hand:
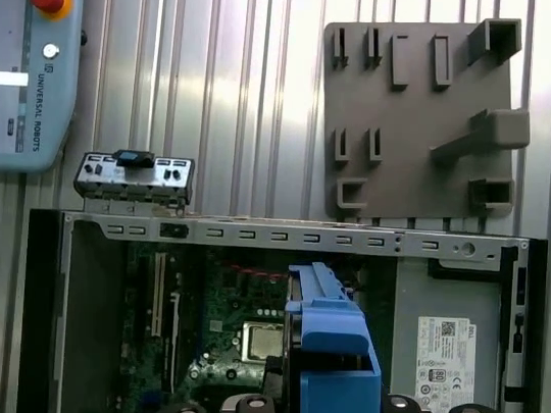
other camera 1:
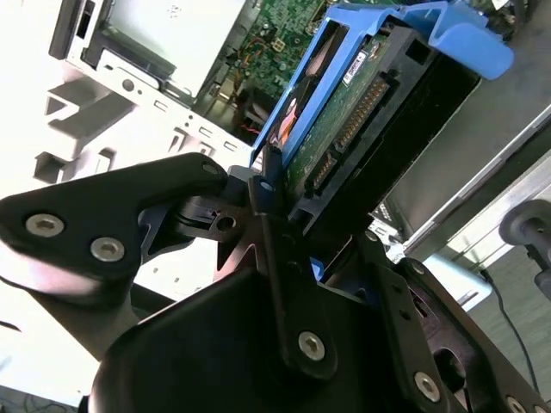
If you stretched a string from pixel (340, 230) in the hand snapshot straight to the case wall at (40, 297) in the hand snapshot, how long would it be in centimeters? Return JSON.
{"estimate_cm": 21.0}
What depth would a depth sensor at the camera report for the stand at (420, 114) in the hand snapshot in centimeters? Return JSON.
{"estimate_cm": 43.6}
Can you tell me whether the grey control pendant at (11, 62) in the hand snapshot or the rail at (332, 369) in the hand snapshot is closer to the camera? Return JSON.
{"estimate": "rail"}
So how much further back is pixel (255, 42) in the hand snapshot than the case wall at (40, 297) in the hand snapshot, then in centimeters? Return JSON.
{"estimate_cm": 17.3}
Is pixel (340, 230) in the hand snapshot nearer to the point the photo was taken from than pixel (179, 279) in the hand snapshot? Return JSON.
{"estimate": true}
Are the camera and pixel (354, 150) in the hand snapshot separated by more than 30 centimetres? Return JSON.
{"estimate": true}
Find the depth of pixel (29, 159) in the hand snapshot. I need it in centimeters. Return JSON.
{"estimate_cm": 41.9}
